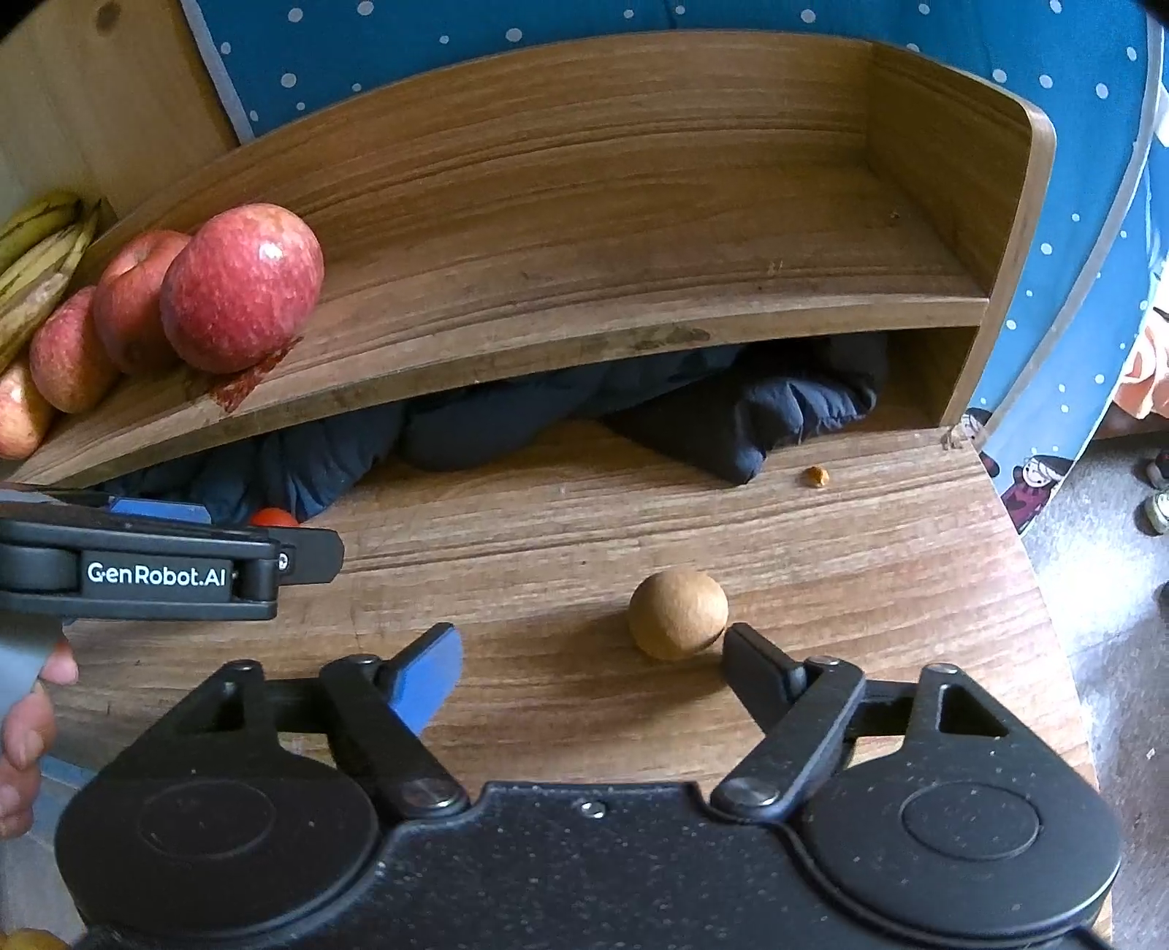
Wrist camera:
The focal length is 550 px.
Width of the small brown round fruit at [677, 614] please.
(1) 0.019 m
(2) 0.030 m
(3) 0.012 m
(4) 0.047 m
(2)
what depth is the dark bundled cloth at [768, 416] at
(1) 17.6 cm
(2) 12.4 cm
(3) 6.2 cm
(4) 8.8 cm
(1)
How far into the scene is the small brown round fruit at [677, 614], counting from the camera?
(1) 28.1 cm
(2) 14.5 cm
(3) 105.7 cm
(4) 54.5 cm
(2)
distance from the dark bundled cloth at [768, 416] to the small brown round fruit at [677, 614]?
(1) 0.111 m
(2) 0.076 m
(2)
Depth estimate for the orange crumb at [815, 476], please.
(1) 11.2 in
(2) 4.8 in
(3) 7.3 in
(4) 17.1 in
(3)
